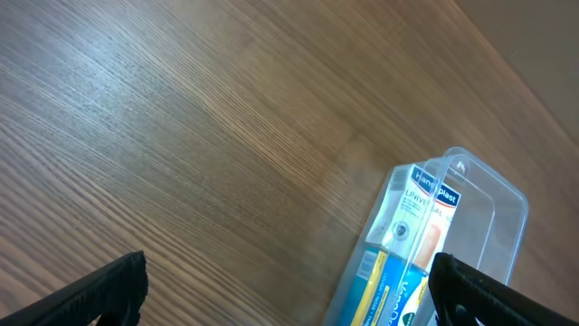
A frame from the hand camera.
Compute the depth of the point at (x=431, y=213) in camera coordinates. In centimeters, please.
=> 34.5 centimetres
Estimate how far from the lens the point at (x=389, y=163) is. In centimeters, please.
=> 38.9 centimetres
Which has the larger distance to the camera, the point at (x=254, y=56) or the point at (x=431, y=66)?
=> The point at (x=431, y=66)
How far is the point at (x=559, y=252) from me, looking through this camera in centimeters?
=> 49.6 centimetres
Checking: how far is the point at (x=236, y=148) from my camera right now in centimeters?
=> 32.0 centimetres
what depth is the point at (x=200, y=183) at
In centimeters, please.
=> 30.4 centimetres
